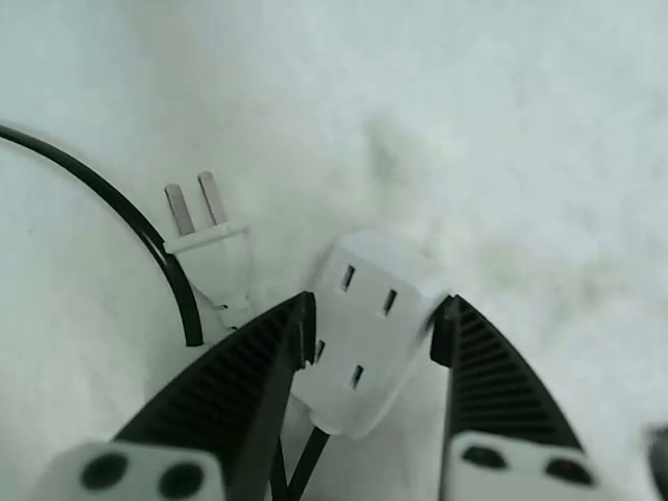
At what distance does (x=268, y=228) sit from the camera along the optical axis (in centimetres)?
15.0

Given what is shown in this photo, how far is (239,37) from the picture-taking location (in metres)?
0.141

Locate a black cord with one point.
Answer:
(132, 214)

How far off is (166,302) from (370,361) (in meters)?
0.080

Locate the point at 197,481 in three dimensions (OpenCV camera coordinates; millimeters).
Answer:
(-20, 36, 72)

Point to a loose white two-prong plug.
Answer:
(206, 240)

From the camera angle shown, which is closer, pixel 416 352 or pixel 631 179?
pixel 631 179

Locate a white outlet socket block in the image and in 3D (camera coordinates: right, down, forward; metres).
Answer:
(371, 325), at (0.012, 0.023, 0.136)

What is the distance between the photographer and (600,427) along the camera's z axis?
128 mm

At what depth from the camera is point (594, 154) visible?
0.115 m

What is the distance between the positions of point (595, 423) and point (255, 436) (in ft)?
0.314

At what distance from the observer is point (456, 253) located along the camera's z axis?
0.132 metres

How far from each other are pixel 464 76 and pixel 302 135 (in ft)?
0.156

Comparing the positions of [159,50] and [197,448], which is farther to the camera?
[159,50]

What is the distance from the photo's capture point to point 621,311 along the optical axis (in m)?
0.120

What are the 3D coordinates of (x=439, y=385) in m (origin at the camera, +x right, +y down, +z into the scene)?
(0.033, 0.042, 0.142)

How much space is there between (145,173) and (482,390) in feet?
0.417

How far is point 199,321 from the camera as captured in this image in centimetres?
16.5

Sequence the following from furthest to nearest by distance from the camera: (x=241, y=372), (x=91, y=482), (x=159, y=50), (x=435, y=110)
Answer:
(x=159, y=50) → (x=435, y=110) → (x=241, y=372) → (x=91, y=482)

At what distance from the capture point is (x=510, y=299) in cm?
12.9
